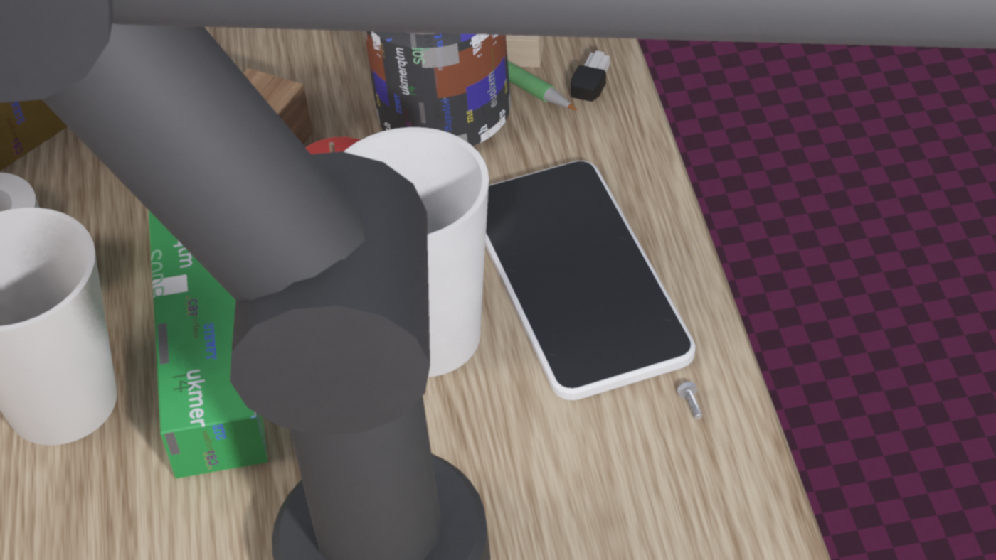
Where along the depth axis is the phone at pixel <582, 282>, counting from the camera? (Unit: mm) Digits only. 915
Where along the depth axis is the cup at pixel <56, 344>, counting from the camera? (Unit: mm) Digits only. 814
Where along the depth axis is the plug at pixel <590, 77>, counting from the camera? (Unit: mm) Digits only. 1020
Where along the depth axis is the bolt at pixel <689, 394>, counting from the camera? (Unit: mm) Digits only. 862
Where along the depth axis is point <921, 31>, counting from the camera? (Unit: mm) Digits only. 534
